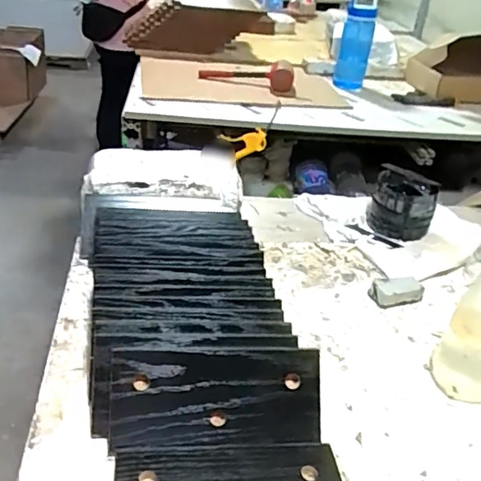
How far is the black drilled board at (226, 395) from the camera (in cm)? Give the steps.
Edge pixels: (110, 401), (320, 399)
Real span ≈ 20.3 cm
Span in the image = √((320 - 110)² + (401 - 399)²) = 210 px
Focal length ≈ 520 px
Distance = focal length · real span / span in the image = 520 · 20.3 / 210 = 50.3 cm
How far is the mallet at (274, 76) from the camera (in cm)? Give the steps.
Edge pixels: (198, 78), (294, 78)
Real span ≈ 30.8 cm
Span in the image = 294 - 198 = 96 px
Distance = focal length · real span / span in the image = 520 · 30.8 / 96 = 166.8 cm
